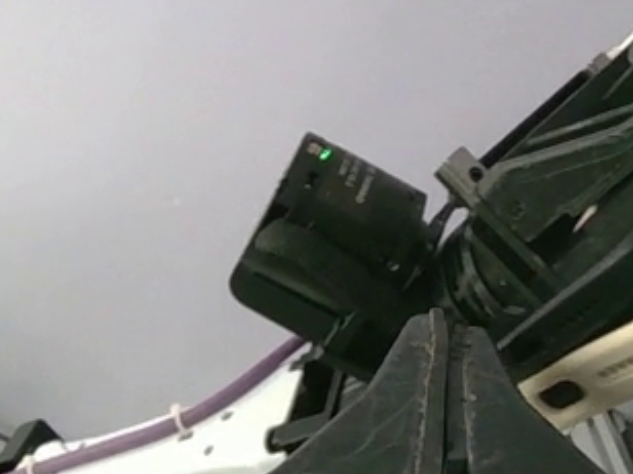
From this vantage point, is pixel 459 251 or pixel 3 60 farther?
pixel 3 60

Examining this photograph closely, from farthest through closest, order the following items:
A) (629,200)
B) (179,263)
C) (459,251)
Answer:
(179,263)
(459,251)
(629,200)

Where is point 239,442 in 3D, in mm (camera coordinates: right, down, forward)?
(-32, 90, 400)

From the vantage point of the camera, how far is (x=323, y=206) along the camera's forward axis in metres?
0.319

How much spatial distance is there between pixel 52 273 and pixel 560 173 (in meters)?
0.617

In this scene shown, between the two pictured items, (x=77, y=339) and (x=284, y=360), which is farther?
(x=77, y=339)

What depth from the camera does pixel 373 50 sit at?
68.2 cm

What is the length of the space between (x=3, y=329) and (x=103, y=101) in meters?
0.220

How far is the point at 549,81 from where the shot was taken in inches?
26.72

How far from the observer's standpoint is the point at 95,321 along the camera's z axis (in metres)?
0.783

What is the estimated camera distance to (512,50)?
673mm

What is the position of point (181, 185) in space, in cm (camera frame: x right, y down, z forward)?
(-10.3, -4.1, 73.3)

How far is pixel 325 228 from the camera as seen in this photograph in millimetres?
321

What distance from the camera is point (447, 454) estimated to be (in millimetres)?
89

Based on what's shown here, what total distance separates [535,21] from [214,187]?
28.4cm

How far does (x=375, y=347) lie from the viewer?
333 mm

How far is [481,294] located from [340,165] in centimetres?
7.2

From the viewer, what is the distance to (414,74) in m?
0.686

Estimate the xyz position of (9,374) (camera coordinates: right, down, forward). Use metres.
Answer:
(-0.256, 0.117, 0.808)

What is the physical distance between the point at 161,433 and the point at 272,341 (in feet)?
1.158

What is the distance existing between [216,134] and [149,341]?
0.194 metres

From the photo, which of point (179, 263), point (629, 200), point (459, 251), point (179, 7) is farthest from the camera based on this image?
point (179, 263)

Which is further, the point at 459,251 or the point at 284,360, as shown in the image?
the point at 284,360
